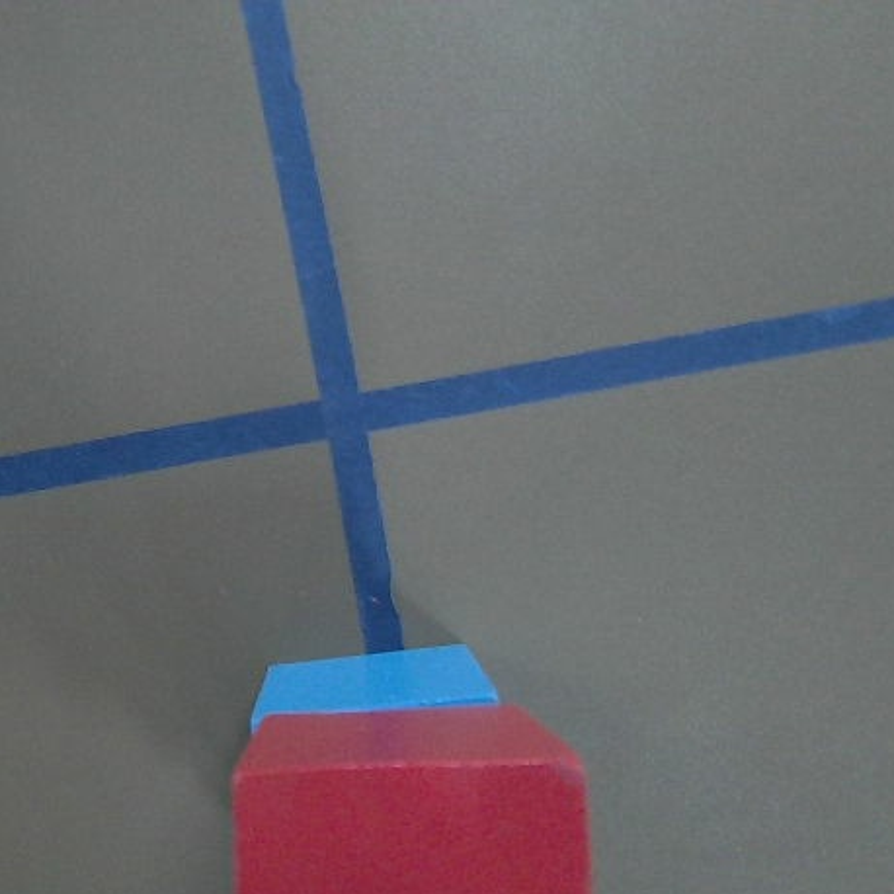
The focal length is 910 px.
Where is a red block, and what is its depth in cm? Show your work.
Position in the image: (405, 820)
Edge pixels: (237, 820), (586, 820)
Span in the image = 586 - 237 = 349 px
Physical span ≈ 4.9 cm
Depth = focal length × physical span / span in the image = 910 × 4.9 / 349 = 12.8 cm
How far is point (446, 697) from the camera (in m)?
0.18
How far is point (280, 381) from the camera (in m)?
0.23
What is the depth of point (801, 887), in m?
0.23
